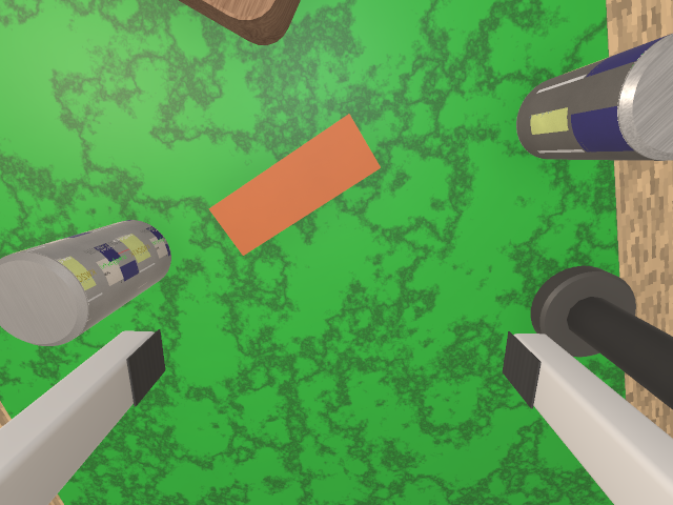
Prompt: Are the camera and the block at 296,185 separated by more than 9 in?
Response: yes

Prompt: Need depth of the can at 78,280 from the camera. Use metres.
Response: I'd estimate 0.219 m.

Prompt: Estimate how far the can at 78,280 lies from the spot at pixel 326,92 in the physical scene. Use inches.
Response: 9.2 in or so.

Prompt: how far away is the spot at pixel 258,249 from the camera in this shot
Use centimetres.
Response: I'd estimate 33.4 cm.

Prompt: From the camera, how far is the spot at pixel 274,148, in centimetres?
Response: 30.8 cm or so.

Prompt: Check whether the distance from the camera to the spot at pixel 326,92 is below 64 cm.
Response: yes

